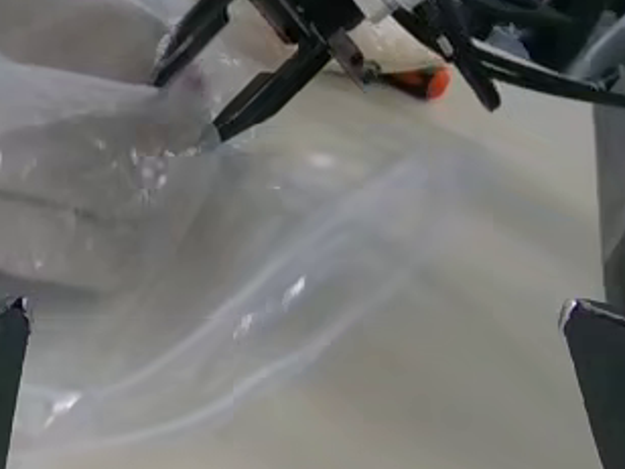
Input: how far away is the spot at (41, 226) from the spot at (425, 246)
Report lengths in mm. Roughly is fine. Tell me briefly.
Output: About 184 millimetres.
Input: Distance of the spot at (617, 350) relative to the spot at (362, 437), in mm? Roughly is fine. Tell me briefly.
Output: roughly 177 millimetres
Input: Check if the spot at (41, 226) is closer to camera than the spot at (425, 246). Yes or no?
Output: yes
